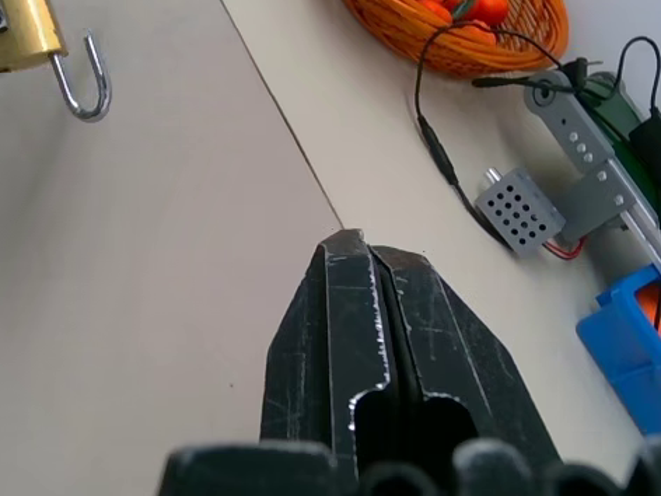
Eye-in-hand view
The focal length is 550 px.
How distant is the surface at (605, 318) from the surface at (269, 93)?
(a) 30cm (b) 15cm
(a)
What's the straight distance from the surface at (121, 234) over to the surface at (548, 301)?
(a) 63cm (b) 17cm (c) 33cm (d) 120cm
(c)
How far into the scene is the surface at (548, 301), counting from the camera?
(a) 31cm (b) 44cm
(b)
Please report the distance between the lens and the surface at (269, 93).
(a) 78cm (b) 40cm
(b)
